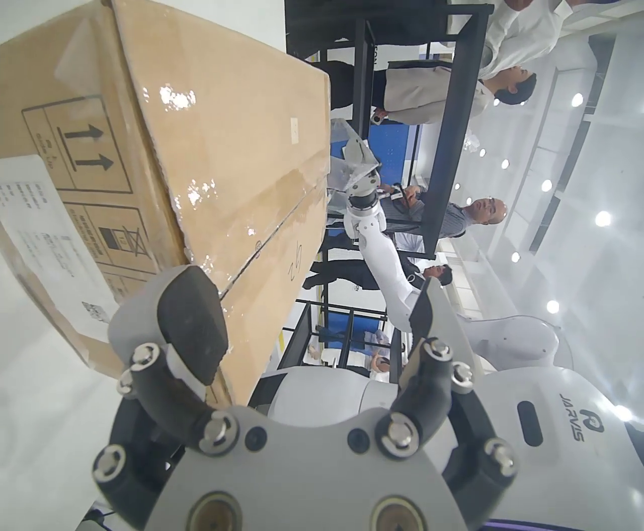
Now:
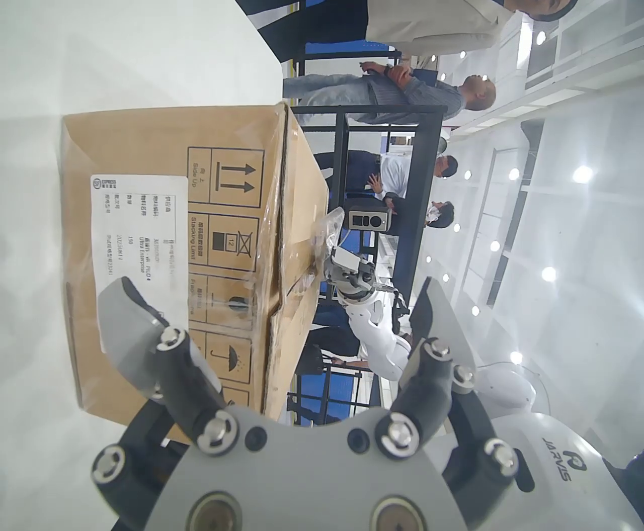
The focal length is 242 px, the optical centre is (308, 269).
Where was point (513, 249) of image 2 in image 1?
[567, 189]
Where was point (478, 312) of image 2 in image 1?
[518, 258]
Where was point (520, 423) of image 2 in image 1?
[538, 376]
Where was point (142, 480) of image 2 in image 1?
on the gripper
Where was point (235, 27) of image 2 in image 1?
out of view
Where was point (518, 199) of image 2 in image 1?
[579, 131]
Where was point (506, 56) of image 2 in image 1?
out of view
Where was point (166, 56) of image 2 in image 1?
out of view
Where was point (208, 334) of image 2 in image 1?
hidden
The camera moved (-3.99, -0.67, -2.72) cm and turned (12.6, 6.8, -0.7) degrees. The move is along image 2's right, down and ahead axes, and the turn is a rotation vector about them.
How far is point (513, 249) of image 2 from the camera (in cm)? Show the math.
Same point in image 1: (567, 189)
Lens distortion: too large to triangulate
Estimated depth ~ 495.9 cm
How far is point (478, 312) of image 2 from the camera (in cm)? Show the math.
Same point in image 1: (518, 258)
Lens distortion: too large to triangulate
Estimated depth ~ 550.6 cm
